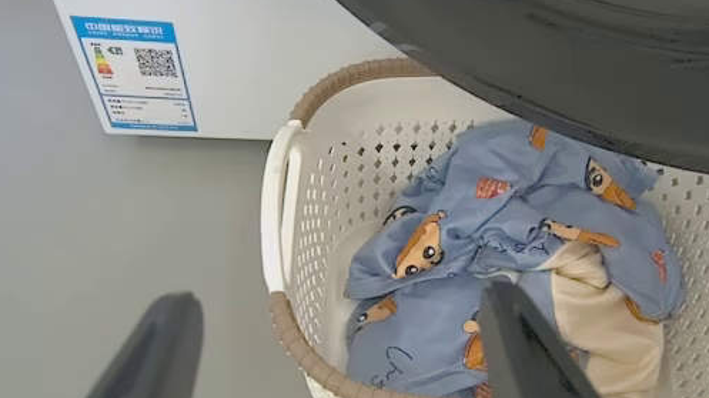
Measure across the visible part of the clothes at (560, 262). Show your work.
True span: about 19.4 cm
Edges: (359, 251), (682, 269)
Span in the image = sqrt((682 - 359)^2 + (269 - 251)^2) = 324 px
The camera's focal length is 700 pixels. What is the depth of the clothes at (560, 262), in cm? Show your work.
Distance = focal length * true span / span in the image = 700 * 19.4 / 324 = 41.9 cm
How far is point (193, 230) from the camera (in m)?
0.487
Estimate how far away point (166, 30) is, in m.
0.426
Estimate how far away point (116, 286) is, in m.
0.459
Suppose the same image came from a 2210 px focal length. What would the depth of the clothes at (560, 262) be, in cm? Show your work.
Distance = focal length * true span / span in the image = 2210 * 19.4 / 324 = 132.3 cm
